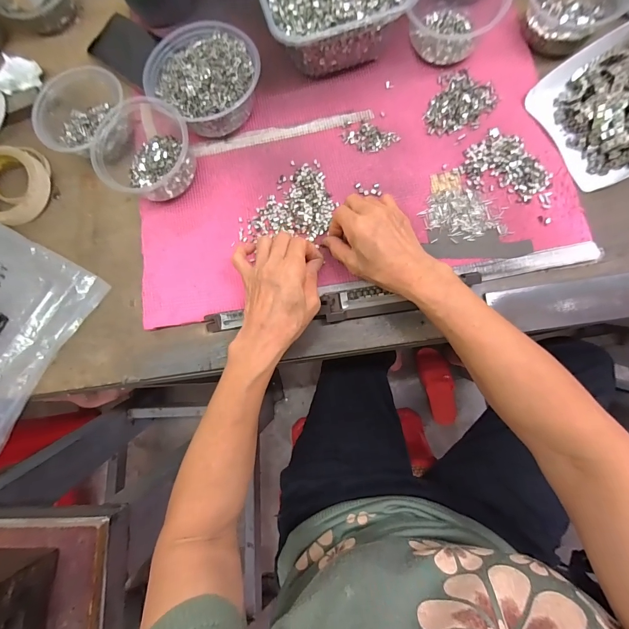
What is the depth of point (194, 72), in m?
0.384
